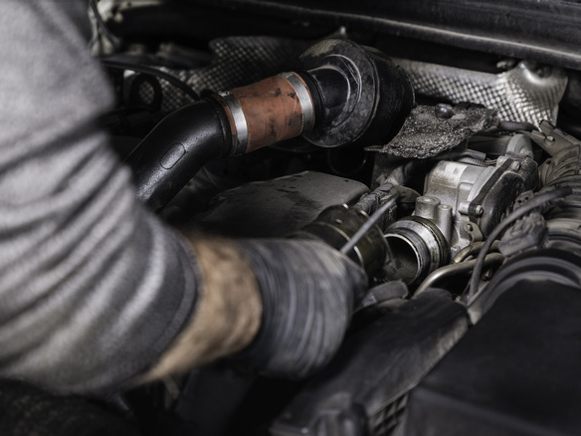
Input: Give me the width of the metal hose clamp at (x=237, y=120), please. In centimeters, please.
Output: Around 1.3 centimeters, I'd say.
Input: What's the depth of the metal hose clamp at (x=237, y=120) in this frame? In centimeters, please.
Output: It's roughly 120.2 centimeters from the lens.
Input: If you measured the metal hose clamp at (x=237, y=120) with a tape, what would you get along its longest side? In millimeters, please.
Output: My estimate is 71 millimeters.
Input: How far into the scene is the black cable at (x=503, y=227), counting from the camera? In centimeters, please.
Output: Roughly 107.6 centimeters from the viewpoint.
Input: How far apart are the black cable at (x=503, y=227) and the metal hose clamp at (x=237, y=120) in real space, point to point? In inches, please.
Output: I get 12.6 inches.
